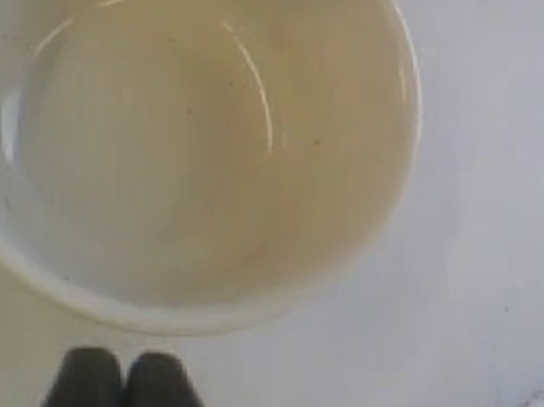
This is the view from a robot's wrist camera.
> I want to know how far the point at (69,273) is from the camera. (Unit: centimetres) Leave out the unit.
28.6
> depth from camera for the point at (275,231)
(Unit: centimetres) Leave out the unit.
29.3
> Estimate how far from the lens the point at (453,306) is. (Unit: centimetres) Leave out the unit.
32.6
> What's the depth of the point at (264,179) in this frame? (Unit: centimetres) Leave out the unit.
31.2
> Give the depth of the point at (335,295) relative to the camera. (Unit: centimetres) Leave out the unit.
31.6
